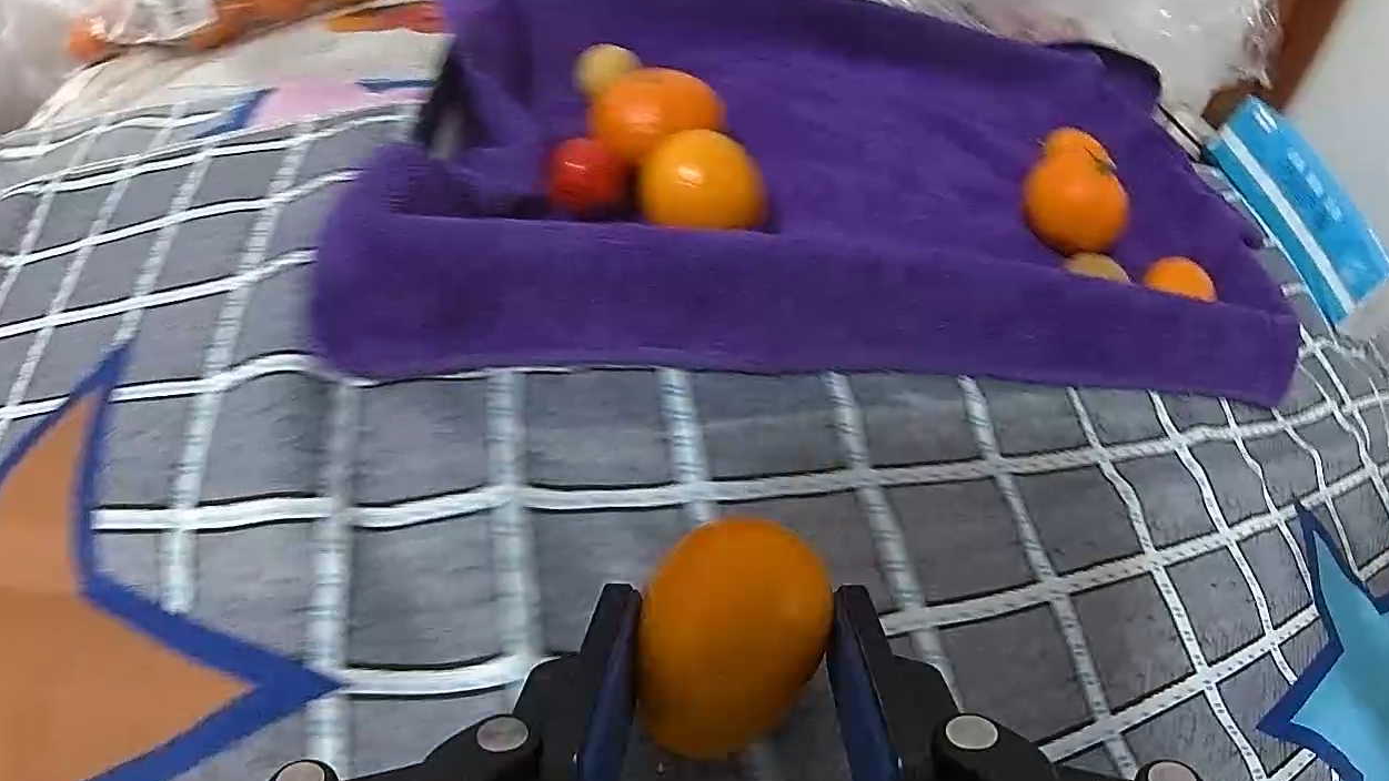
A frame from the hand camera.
Does the purple towel seen at x=889, y=129 need to move down or up in the image so that it reaches the smooth orange seen at x=735, y=619?
[1] down [2] up
-> 1
To reach where the purple towel seen at x=889, y=129 sits, must the smooth orange seen at x=735, y=619 move closer to the camera or farther from the camera?
[1] farther [2] closer
-> 1
The smooth orange seen at x=735, y=619 wider than 0.012 m?
[1] Yes [2] No
-> 1
